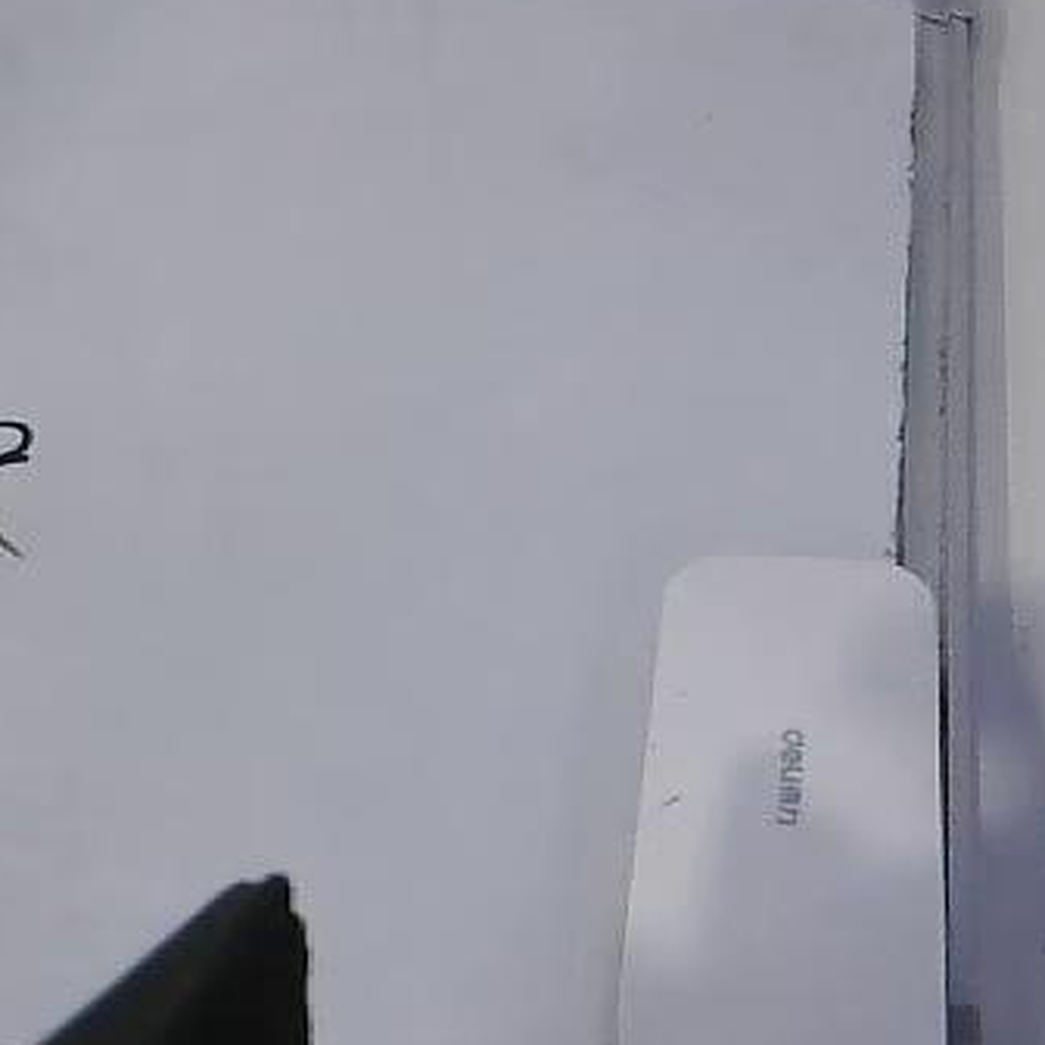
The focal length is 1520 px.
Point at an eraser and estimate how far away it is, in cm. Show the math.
Position in the image: (788, 847)
Opposite edges: (632, 847), (940, 847)
Size in pixels = 940 − 632 = 308 px
Real size ≈ 6.1 cm
Depth = focal length × real size ÷ size in pixels = 1520 × 6.1 ÷ 308 = 30.1 cm
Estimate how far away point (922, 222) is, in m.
0.466
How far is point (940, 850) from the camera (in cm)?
30.4
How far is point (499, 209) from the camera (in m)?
0.468
